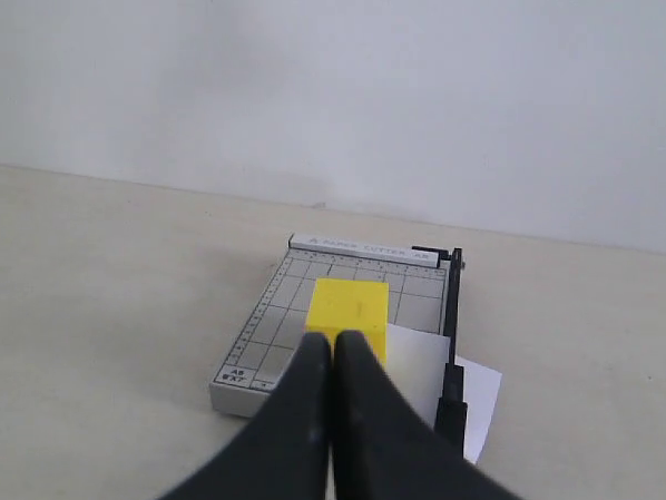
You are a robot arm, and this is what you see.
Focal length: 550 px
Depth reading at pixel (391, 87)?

It's 63.7 cm away.

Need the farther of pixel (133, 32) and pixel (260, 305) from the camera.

Pixel (133, 32).

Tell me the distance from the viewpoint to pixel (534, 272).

About 63.0 cm from the camera.

